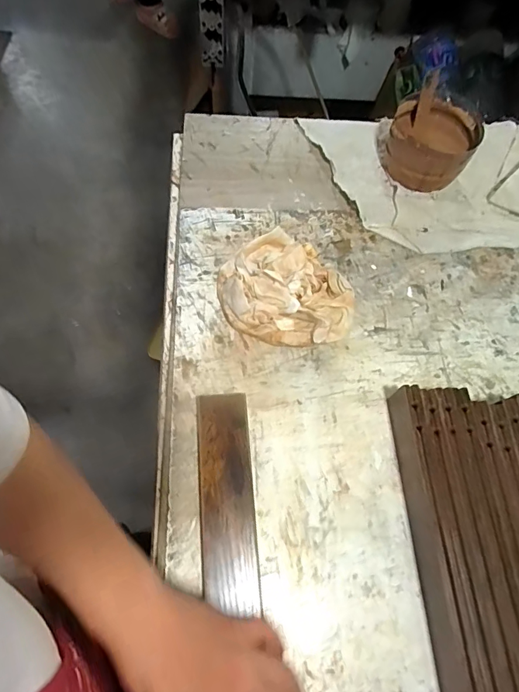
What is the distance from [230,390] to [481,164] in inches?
18.26

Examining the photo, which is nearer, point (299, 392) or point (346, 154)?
point (299, 392)

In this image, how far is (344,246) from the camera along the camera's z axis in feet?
1.687

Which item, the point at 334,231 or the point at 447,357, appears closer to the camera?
the point at 447,357

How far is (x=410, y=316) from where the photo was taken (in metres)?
0.483

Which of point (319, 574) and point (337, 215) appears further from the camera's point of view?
point (337, 215)

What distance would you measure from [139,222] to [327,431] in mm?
1482

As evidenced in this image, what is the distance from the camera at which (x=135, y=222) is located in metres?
1.699

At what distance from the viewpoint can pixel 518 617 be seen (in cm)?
33.6

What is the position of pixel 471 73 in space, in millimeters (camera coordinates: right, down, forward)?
(570, -730, 1174)

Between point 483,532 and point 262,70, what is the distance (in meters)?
1.404

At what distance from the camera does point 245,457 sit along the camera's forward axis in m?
0.392

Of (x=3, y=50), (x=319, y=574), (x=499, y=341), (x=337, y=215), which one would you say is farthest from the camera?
(x=3, y=50)

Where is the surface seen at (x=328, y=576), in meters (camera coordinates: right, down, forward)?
(0.059, 0.198, 0.376)

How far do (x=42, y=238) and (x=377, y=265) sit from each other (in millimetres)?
1461

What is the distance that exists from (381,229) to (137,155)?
1553 mm

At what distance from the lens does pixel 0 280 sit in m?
1.523

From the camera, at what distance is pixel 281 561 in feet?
1.238

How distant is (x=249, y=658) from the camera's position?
29.4 centimetres

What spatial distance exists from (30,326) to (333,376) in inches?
52.36

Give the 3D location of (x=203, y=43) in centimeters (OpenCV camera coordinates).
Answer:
(-13.2, -71.2, 103.0)

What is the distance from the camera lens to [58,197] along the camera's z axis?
71.06 inches

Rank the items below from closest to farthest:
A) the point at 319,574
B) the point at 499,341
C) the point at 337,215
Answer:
the point at 319,574, the point at 499,341, the point at 337,215
